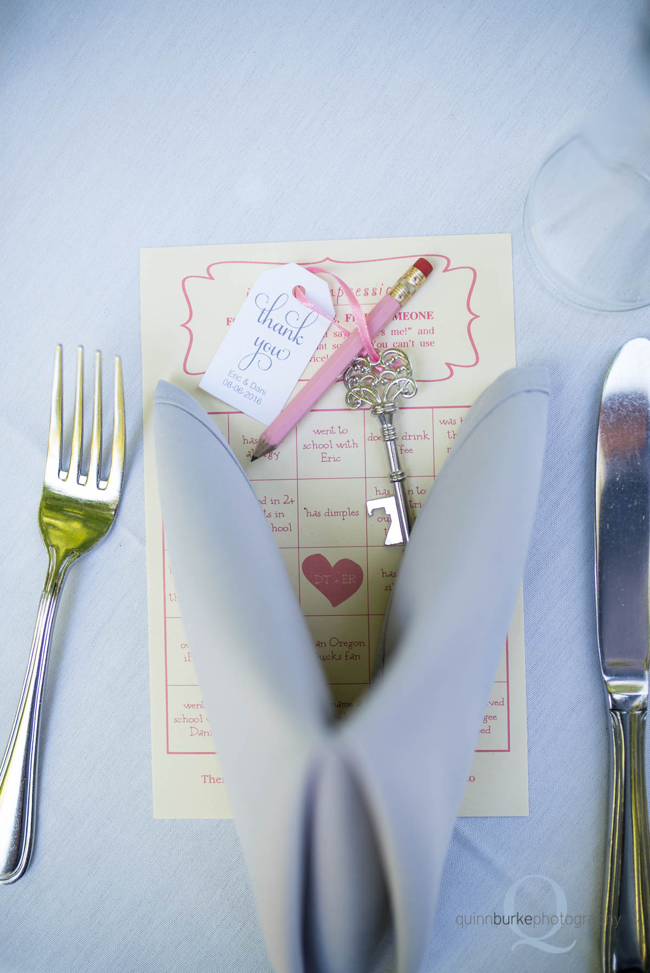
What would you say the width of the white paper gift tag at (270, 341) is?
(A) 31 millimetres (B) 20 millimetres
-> A
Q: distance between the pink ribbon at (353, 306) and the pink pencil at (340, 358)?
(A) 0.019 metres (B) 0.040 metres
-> A
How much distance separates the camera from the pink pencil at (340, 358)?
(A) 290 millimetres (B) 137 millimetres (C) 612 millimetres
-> A
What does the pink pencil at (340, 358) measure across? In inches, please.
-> 0.3 inches
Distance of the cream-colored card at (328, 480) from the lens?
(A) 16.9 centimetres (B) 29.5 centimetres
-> B
